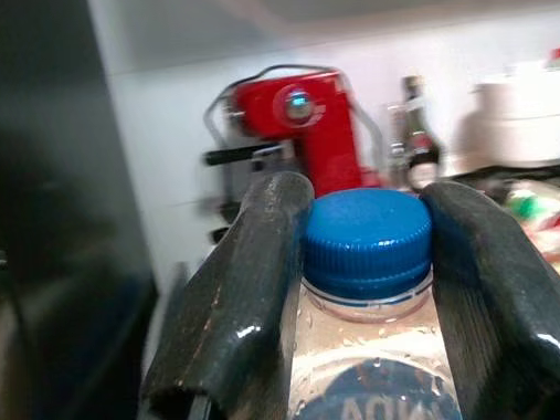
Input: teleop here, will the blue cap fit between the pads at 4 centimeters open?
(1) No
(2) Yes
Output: (2) Yes
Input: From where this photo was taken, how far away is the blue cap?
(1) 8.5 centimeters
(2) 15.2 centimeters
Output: (1) 8.5 centimeters
